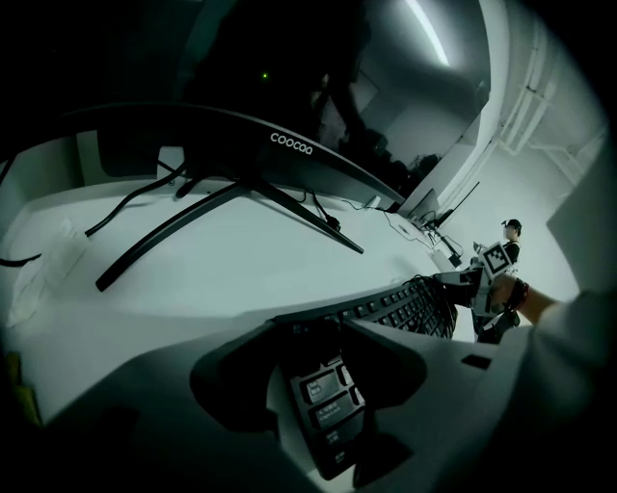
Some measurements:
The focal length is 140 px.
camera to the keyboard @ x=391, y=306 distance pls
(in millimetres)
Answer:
138 millimetres
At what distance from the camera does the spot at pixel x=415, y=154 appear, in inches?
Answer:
7.0 inches
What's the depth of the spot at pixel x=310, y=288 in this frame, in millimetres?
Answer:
155 millimetres
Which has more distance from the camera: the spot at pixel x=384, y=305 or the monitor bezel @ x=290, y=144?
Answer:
The spot at pixel x=384, y=305
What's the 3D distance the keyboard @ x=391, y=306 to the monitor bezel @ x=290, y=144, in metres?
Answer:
0.187 metres
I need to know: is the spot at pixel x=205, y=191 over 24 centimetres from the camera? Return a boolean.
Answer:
False
